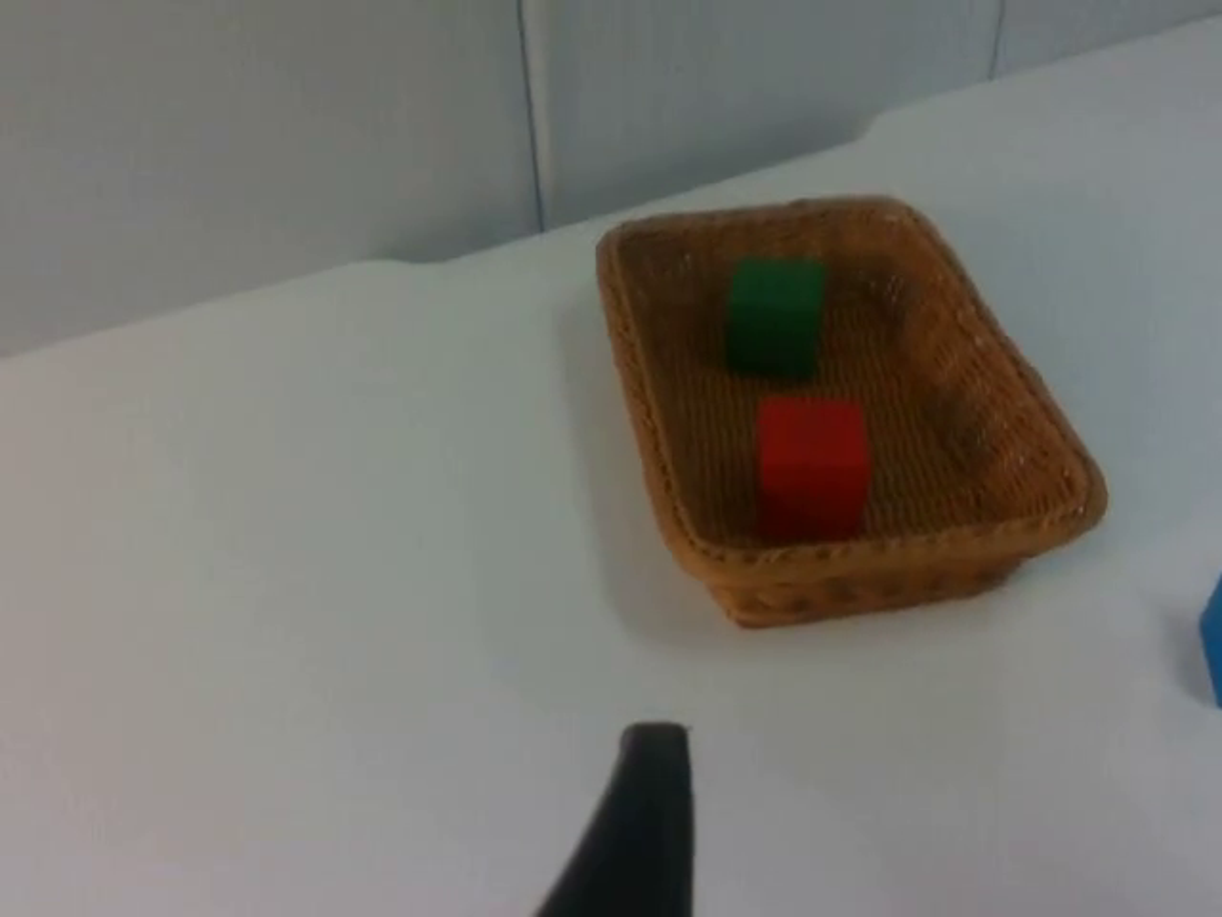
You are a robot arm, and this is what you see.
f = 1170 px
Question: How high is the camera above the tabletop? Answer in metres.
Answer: 0.421 m.

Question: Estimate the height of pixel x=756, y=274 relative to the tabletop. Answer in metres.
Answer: 0.061 m.

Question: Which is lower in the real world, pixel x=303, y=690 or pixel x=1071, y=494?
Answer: Pixel x=303, y=690.

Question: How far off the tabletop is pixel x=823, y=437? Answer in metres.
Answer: 0.062 m.

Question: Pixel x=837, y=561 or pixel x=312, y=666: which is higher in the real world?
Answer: Pixel x=837, y=561.

